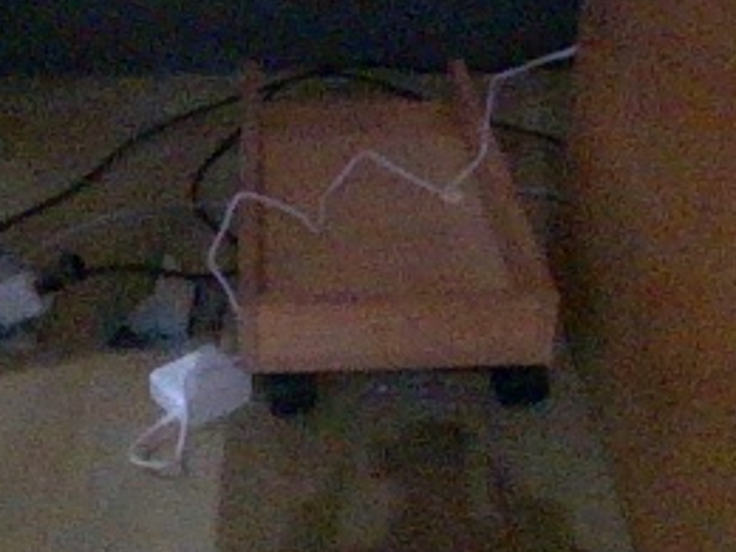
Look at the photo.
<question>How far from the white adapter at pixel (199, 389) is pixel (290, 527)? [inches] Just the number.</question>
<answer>5.7</answer>
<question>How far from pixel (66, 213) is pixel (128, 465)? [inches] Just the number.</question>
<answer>15.0</answer>
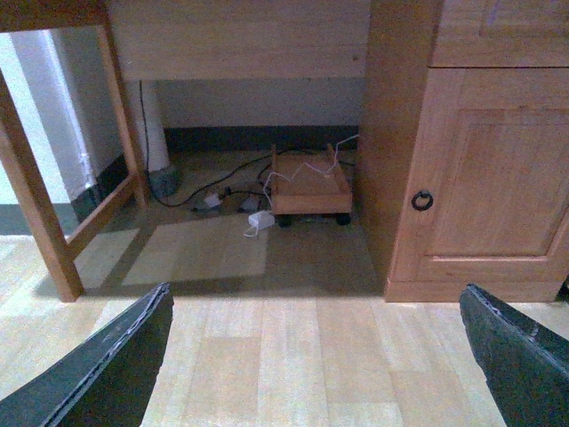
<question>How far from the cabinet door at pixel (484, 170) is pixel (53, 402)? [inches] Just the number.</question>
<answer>30.3</answer>
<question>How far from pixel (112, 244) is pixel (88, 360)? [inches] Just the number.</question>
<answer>43.9</answer>
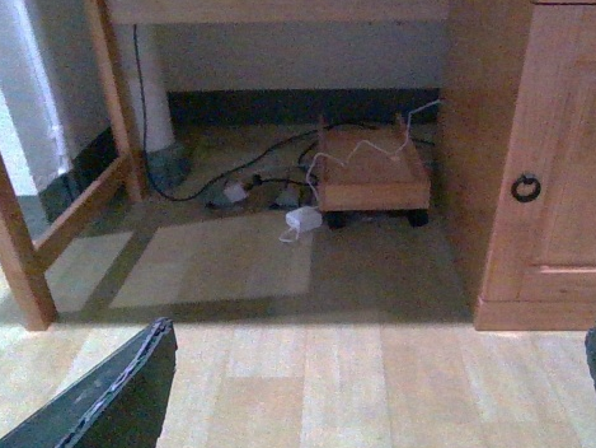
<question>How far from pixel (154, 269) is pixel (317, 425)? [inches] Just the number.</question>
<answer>20.2</answer>
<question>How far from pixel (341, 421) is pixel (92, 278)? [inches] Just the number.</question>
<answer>23.8</answer>
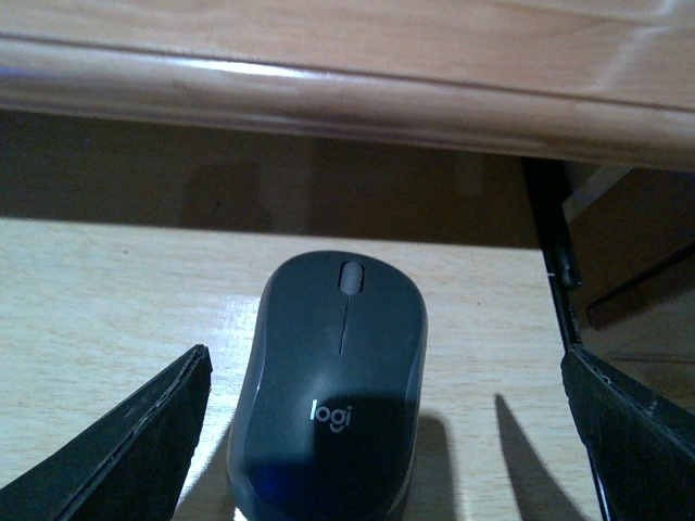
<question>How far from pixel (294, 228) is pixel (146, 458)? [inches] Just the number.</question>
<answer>4.7</answer>
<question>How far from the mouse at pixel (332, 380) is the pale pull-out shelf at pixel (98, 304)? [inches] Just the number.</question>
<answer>3.9</answer>
